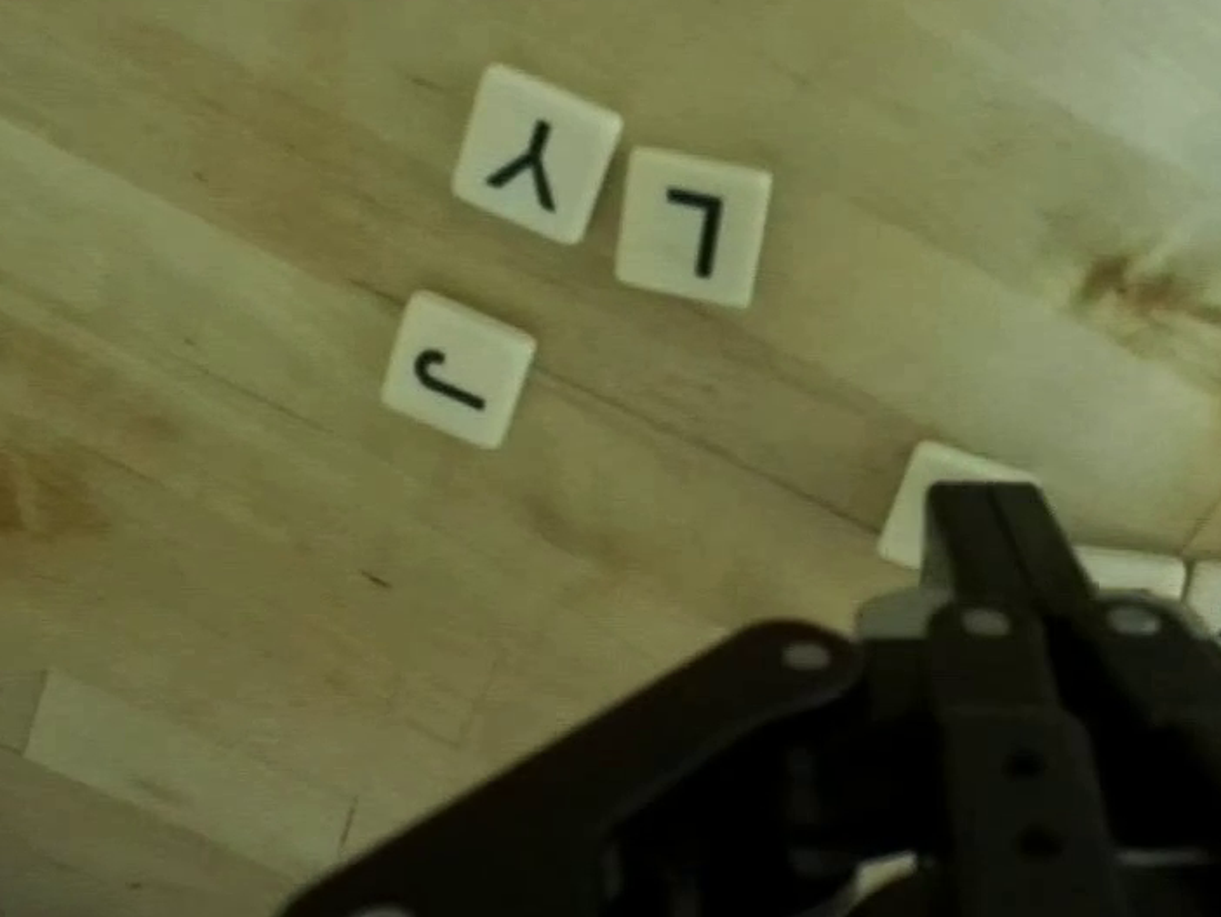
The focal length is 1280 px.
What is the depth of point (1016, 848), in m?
0.088
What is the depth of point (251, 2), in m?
0.168
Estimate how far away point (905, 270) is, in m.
0.172
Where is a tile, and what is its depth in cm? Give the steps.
Location: (540, 140)
Endpoints: (466, 129), (603, 180)
Apparent size = √((603 - 466)² + (180 - 129)²) = 146 px
True size ≈ 1.9 cm
Distance from the camera = focal length · true size / apparent size = 1280 · 1.9 / 146 = 16.7 cm
